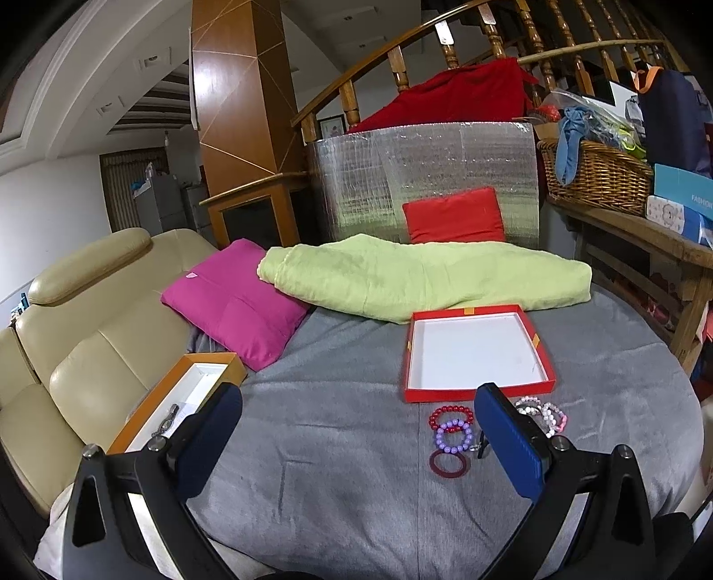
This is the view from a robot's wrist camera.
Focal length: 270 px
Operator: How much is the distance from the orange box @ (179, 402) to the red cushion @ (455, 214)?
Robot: 114.4 cm.
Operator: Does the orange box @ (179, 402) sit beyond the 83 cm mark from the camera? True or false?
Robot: False.
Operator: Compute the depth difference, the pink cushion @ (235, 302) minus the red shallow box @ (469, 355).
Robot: 15.1 cm.
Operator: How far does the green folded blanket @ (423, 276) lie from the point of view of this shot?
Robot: 68.6 cm.
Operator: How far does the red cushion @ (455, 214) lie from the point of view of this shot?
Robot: 103.3 cm.
